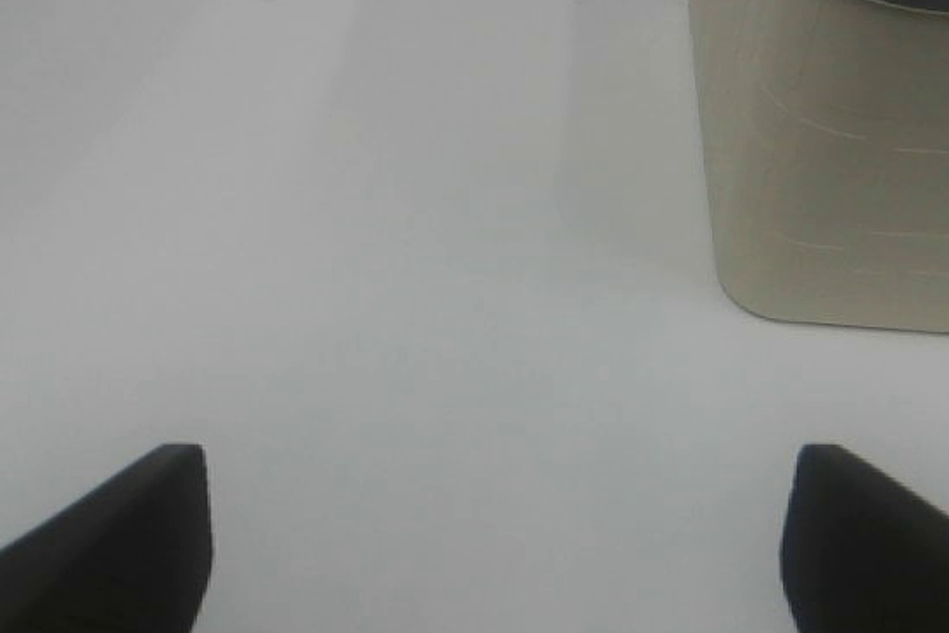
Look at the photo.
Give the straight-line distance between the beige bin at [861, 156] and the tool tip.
Close to 281 mm.
